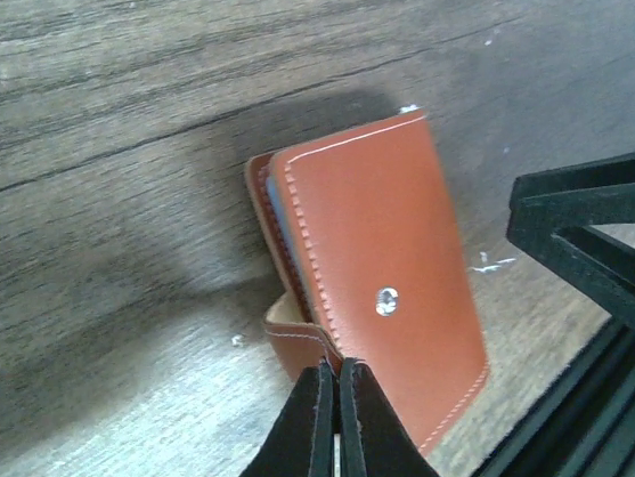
- depth of pixel (x=123, y=471): 12.4 cm
- depth of pixel (x=494, y=286): 20.2 cm
- depth of pixel (x=562, y=475): 22.9 cm
